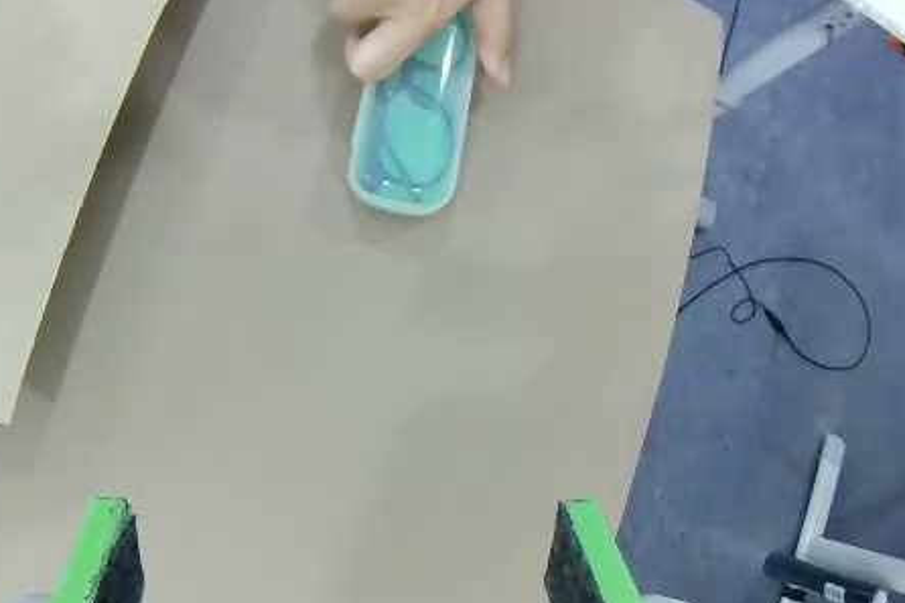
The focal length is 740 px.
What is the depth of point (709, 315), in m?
1.369
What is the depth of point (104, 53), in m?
0.360
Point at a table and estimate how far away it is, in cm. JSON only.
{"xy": [319, 403], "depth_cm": 41.1}
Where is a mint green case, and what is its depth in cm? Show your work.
Pixel: (416, 139)
Edge pixels: (359, 101), (467, 119)
Size in the image = sqrt((467 - 359)**2 + (119 - 101)**2) = 109 px
Actual size ~ 6.3 cm
Depth = focal length * actual size / size in the image = 740 * 6.3 / 109 = 42.8 cm
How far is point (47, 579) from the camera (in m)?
0.389
